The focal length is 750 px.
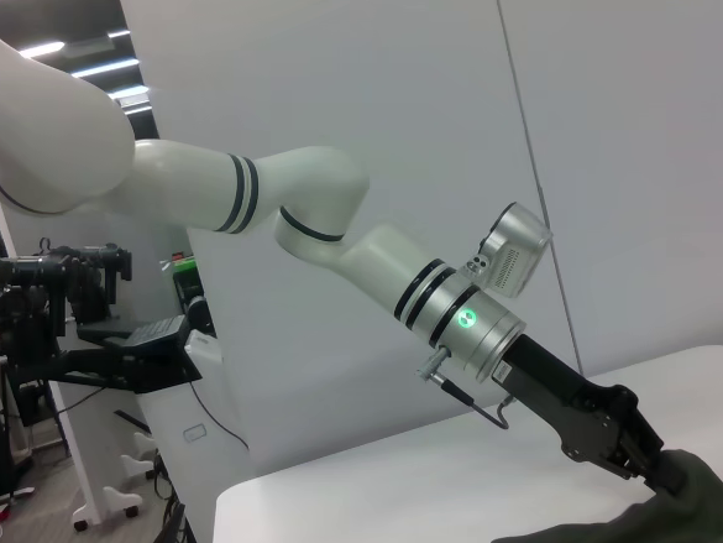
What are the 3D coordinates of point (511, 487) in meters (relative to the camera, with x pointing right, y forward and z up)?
(0.125, 0.630, -0.181)

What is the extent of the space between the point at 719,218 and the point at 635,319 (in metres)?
0.154

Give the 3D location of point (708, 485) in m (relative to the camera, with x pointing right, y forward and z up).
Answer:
(0.232, 0.506, -0.143)

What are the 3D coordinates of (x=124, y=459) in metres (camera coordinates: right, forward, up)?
(-1.080, 3.429, -0.856)

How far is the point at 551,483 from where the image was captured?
62.1 cm

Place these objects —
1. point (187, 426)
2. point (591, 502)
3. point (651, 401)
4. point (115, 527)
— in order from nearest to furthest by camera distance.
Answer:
1. point (591, 502)
2. point (651, 401)
3. point (187, 426)
4. point (115, 527)

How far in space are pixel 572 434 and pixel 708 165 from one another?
48.5cm

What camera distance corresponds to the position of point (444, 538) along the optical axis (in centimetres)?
57.4

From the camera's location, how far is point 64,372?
4.922 feet

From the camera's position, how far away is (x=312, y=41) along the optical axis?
79.4cm

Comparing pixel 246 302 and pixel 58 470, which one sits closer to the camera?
pixel 246 302

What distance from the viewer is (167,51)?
778mm

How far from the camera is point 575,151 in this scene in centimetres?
84.8

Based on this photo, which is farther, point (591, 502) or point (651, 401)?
point (651, 401)

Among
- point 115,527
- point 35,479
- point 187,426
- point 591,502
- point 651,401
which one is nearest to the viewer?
point 591,502

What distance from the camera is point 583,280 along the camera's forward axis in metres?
0.867

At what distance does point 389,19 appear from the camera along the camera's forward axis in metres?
0.802

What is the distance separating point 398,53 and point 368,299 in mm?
268

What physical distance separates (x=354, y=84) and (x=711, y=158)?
423 mm

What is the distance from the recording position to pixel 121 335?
195.1 centimetres

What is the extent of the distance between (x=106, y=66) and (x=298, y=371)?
220.81 inches

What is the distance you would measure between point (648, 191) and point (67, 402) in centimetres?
246.6

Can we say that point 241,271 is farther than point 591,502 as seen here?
Yes
